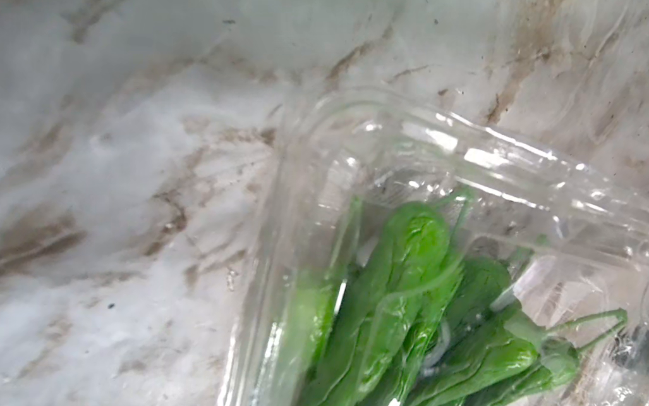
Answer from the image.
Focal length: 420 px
From the camera's viewpoint, the farther of the spot at pixel (591,315) and the slim green peppers near (393,331) is the spot at pixel (591,315).
The camera sees the spot at pixel (266,338) at a depth of 16 centimetres.
As far as I can tell, the spot at pixel (289,155) is 15 centimetres from the camera.
The distance separating the spot at pixel (371,389) and the slim green peppers near (393,331) is roughly 2 centimetres.
